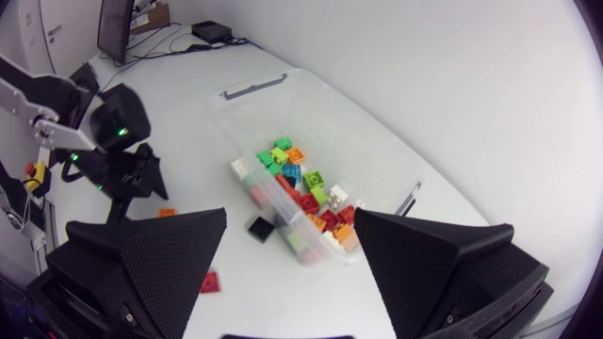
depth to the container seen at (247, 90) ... 0.318 m
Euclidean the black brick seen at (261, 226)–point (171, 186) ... 0.198 m
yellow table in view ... No
